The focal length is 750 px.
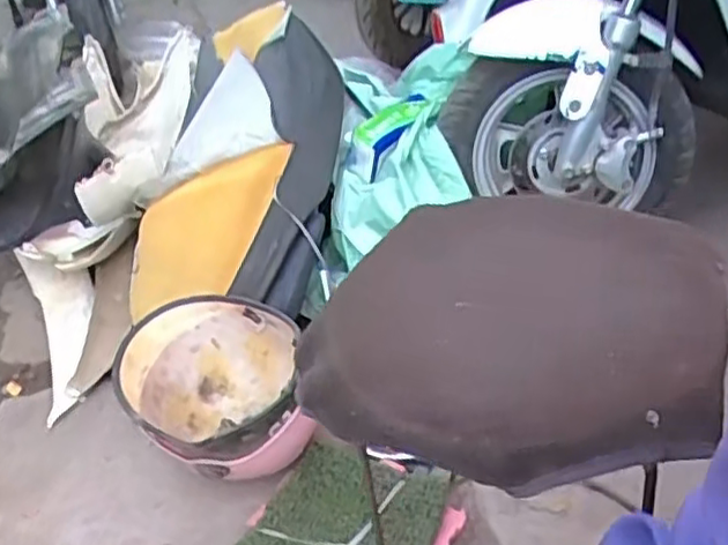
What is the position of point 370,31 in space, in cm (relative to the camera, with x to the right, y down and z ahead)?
(1.2, -44.9, 140.5)

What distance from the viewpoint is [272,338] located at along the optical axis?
0.97 meters

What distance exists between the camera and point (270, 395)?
40.08 inches

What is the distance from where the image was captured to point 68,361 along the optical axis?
3.686 feet

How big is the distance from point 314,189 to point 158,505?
0.47 meters

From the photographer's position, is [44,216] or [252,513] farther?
[44,216]

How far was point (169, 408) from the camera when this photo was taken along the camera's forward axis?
3.146 feet

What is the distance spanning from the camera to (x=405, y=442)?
490 millimetres

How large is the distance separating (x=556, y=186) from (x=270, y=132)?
0.42m

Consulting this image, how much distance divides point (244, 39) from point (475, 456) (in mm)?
844

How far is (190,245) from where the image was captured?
1.05 meters

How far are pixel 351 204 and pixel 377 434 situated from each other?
60.6 centimetres

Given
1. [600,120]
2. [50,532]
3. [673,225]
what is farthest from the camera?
[600,120]

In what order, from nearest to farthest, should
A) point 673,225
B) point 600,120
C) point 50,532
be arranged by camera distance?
point 673,225 < point 50,532 < point 600,120

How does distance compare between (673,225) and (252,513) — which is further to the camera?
(252,513)

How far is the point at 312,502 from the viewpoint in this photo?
2.904ft

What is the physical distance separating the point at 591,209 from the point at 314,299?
0.56 m

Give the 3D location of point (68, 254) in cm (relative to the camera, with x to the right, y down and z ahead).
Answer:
(-44.6, -2.7, 114.0)

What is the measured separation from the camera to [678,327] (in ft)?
1.71

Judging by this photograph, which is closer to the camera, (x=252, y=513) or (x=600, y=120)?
(x=252, y=513)

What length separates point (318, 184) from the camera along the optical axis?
108.1 centimetres

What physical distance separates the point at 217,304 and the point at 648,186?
706mm

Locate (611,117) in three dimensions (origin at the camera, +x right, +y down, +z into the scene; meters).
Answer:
(0.338, -0.212, 1.028)
